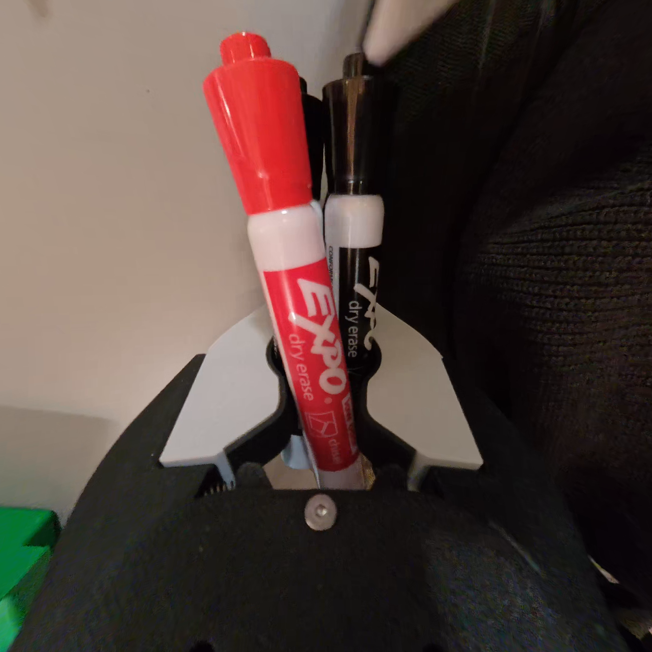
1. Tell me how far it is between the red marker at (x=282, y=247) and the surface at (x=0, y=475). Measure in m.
0.262
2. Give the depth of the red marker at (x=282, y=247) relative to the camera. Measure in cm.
5.8
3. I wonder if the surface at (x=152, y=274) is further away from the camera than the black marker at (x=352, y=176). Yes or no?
yes
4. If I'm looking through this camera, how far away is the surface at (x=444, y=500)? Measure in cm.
5.6
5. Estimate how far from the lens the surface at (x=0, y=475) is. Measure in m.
0.178
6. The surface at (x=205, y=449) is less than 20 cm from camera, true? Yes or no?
yes
